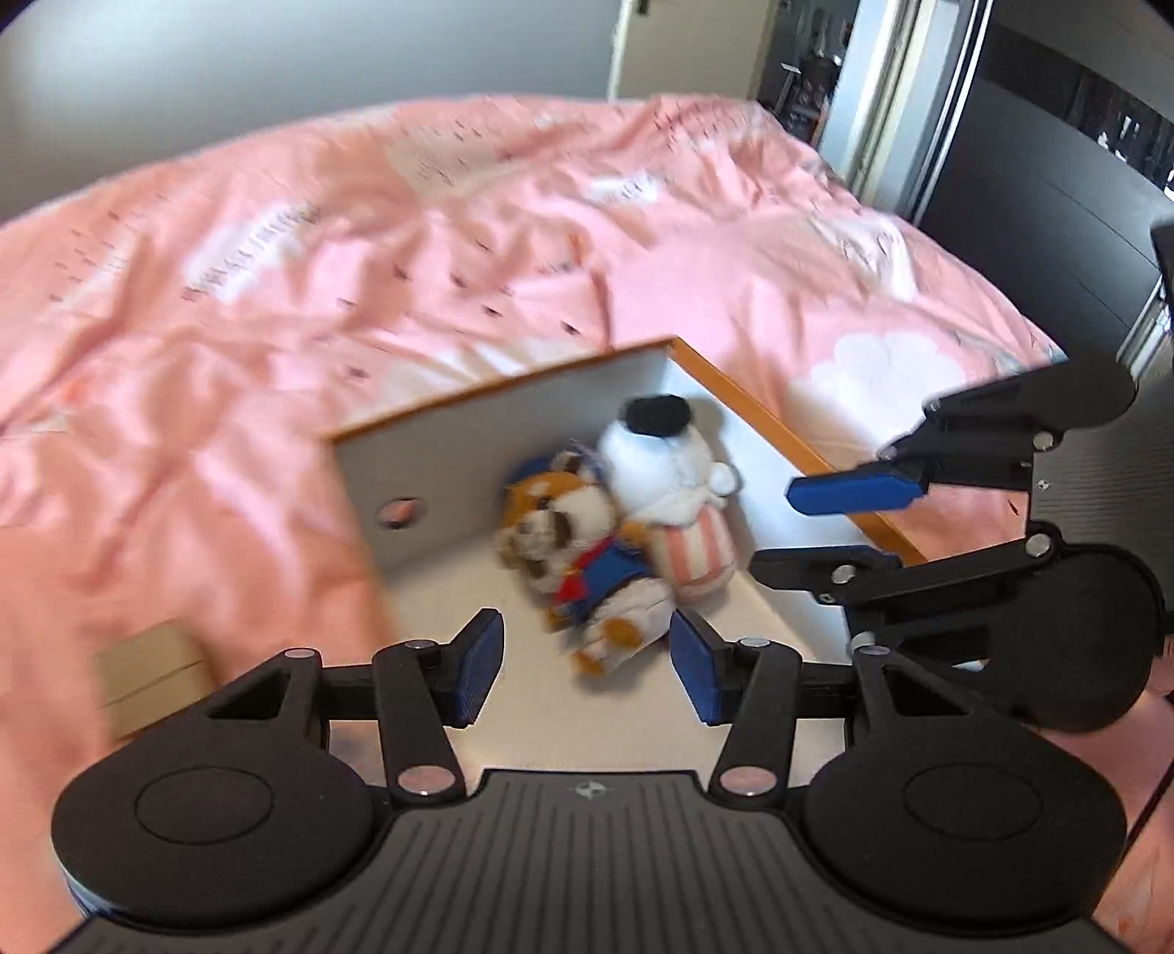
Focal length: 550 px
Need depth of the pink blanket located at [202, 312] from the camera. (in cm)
43.0
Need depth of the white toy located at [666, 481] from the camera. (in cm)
29.6
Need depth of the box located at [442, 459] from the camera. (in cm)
28.3
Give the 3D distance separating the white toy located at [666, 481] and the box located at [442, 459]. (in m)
0.121
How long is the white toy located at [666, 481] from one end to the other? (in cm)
11.4
